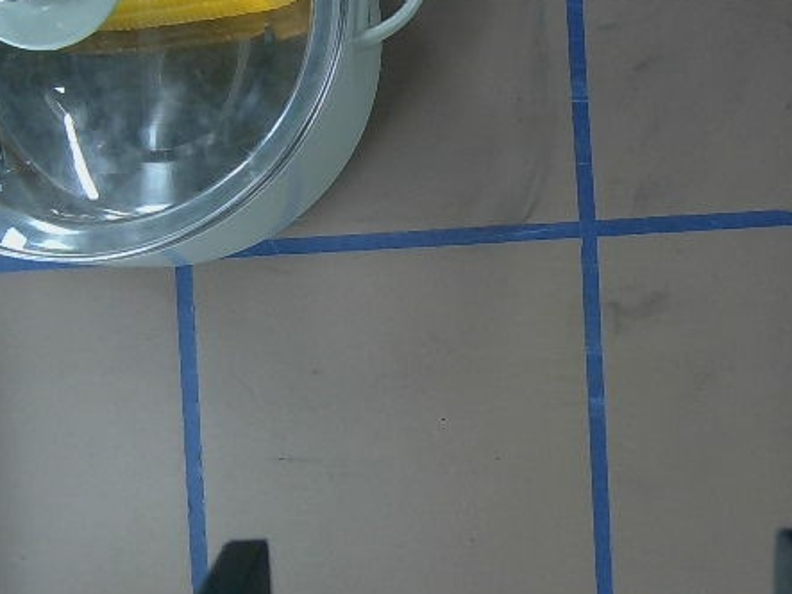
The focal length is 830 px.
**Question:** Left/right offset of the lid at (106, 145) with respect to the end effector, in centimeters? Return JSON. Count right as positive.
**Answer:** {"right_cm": -20.0}

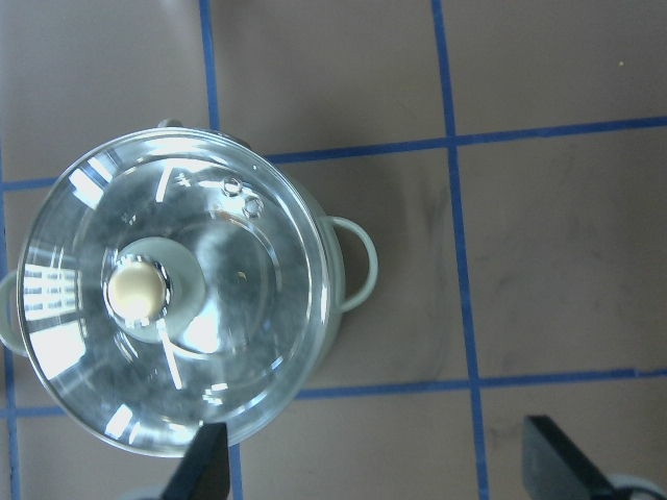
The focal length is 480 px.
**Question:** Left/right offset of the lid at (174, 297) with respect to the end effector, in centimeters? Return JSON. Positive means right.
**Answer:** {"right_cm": -11.7}

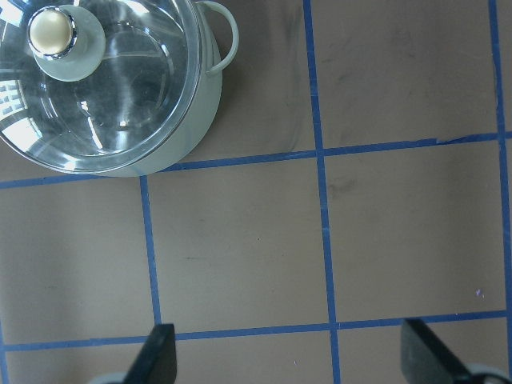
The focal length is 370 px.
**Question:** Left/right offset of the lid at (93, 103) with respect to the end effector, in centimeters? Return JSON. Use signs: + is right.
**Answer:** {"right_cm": -21.2}

